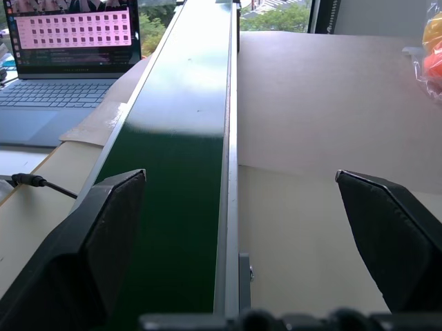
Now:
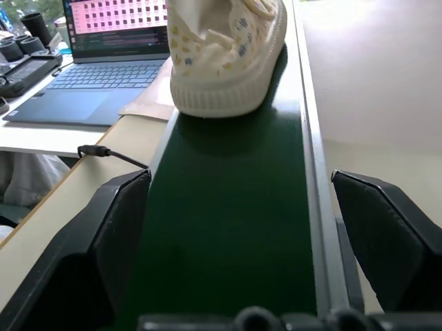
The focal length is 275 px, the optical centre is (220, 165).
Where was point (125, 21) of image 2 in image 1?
[75, 39]
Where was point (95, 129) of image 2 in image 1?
[39, 151]
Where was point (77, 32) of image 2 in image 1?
[23, 47]
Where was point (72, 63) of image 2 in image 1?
[17, 78]
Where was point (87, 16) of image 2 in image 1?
[34, 31]
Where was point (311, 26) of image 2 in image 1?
[255, 55]
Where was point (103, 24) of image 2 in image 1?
[51, 41]
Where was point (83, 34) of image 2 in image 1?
[30, 50]
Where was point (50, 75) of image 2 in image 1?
out of view
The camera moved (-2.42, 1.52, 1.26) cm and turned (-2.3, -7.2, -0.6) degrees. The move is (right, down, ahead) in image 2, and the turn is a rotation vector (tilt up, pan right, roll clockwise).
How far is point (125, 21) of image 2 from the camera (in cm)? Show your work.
Match in image 1: (75, 39)
Lens distortion: small
Corrected for the turn = (75, 39) rotated by (2.3, 7.2, 0.6) degrees = (116, 32)
Shift in y = 32 - 21 = 11 px
Pixels from centre = 32 - 165 = -133 px
Depth = (focal length * move down - pixels from centre * move ahead) / shift = (275 * 1.52 - (-133) * 1.26) / 11 = (418 - (-167.58)) / 11 = 585.58 / 11 = 53.2 cm
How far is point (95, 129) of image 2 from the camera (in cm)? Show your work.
Match in image 1: (39, 151)
Lens distortion: small
Corrected for the turn = (39, 151) rotated by (2.3, 7.2, 0.6) degrees = (85, 140)
Shift in y = 140 - 129 = 11 px
Pixels from centre = 140 - 165 = -25 px
Depth = (focal length * move down - pixels from centre * move ahead) / shift = (275 * 1.52 - (-25) * 1.26) / 11 = (418 - (-31.5)) / 11 = 449.5 / 11 = 40.9 cm
